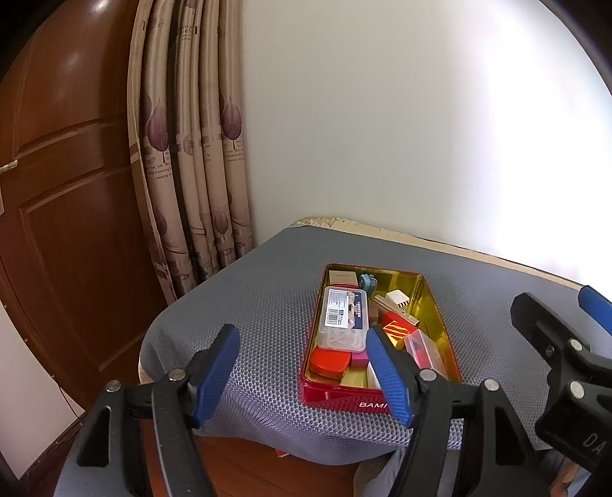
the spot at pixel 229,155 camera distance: 31.3 in.
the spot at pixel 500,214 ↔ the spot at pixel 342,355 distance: 25.6 in.
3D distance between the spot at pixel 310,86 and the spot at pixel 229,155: 15.4 in.
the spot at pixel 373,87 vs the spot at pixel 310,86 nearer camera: The spot at pixel 373,87.
